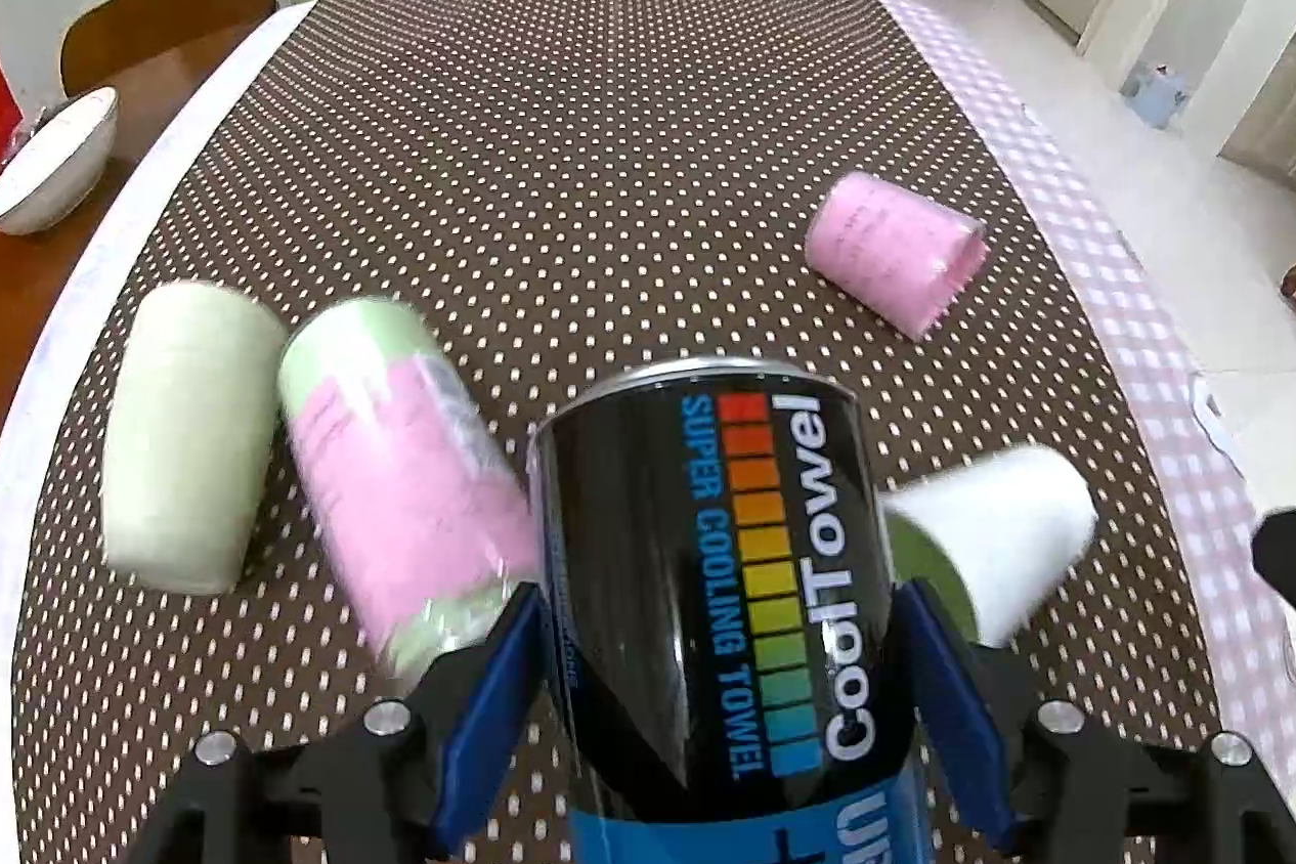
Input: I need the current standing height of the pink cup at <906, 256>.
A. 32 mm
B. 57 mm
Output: B
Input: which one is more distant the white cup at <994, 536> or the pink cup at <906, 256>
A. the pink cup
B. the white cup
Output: A
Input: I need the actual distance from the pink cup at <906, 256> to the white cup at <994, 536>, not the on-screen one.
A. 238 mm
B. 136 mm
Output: B
